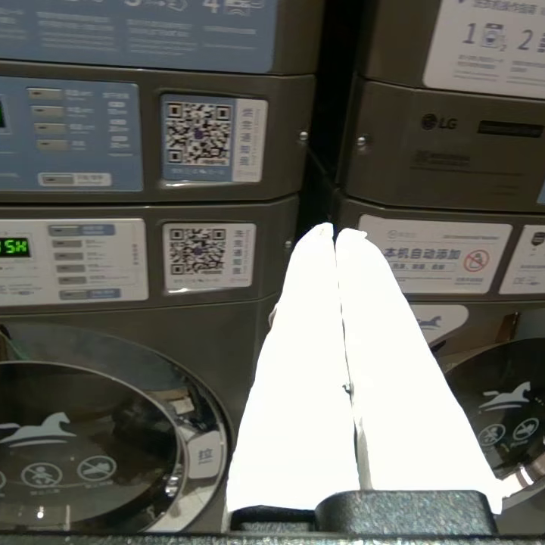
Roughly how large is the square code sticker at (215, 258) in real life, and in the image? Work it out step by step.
Actual size ≈ 10.1 cm
Edge pixels: (164, 258), (253, 258)
Size in the image = 253 − 164 = 89 px
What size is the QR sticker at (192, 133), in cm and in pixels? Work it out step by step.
Actual size ≈ 6.4 cm
Edge pixels: (166, 132), (232, 135)
Size in the image = √((232 − 166)² + (135 − 132)²) = 66 px
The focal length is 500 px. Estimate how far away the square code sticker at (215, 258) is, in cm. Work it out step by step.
Distance from the camera = focal length × actual size ÷ size in the image = 500 × 10.1 ÷ 89 = 56.7 cm
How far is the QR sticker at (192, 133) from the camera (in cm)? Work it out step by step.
Distance from the camera = focal length × actual size ÷ size in the image = 500 × 6.4 ÷ 66 = 48.5 cm
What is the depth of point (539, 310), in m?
0.710
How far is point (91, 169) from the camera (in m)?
0.479
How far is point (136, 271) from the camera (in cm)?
55.8
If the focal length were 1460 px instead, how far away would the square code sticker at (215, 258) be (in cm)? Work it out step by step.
Distance from the camera = focal length × actual size ÷ size in the image = 1460 × 10.1 ÷ 89 = 165.7 cm
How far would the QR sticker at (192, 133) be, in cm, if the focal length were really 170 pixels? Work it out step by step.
Distance from the camera = focal length × actual size ÷ size in the image = 170 × 6.4 ÷ 66 = 16.5 cm
